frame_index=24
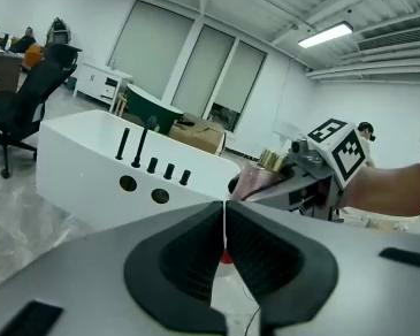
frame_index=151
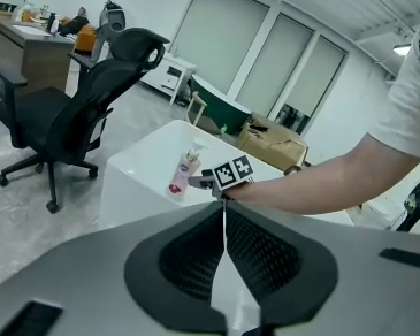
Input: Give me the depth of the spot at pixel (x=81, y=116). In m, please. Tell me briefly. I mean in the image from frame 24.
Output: Around 1.15 meters.
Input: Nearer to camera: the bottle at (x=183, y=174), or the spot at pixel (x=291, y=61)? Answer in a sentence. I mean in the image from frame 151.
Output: Pretty sure it's the bottle at (x=183, y=174).
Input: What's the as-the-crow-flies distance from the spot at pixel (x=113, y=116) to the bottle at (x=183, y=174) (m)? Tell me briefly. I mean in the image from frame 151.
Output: Close to 1.77 meters.
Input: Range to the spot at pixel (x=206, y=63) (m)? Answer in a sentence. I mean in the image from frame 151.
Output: That's 3.01 meters.
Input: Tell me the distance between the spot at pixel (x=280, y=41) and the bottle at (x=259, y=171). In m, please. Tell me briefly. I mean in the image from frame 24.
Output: Estimated: 3.87 meters.
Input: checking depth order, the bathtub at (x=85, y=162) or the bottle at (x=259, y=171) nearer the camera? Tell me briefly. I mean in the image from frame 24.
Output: The bottle.
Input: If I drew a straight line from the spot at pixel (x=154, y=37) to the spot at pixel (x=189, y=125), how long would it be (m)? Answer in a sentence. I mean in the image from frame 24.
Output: They're about 2.25 meters apart.
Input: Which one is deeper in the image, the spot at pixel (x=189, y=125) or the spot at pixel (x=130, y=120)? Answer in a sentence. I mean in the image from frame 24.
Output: The spot at pixel (x=189, y=125) is farther.
